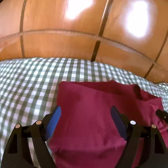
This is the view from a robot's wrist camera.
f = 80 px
**Question:** Which lies at a shorter distance from the camera: pixel 88,57 or the checked bed at pixel 21,84?
**Answer:** checked bed at pixel 21,84

**Question:** Estimate the camera's range to the wooden wardrobe at pixel 60,38. Report lengths in centimeters.
**Answer:** 30.1

**Question:** Along the viewing direction, how far away is pixel 131,73? Report lengths in centimeters.
**Answer:** 38.3

**Question:** need distance the checked bed at pixel 21,84 to the wooden wardrobe at pixel 60,38
Report lengths in centimeters.
**Answer:** 24.4

**Question:** Not the pixel distance, the real one: how far is pixel 75,56 from pixel 127,52? Report lengths in centimeters.
**Answer:** 26.4

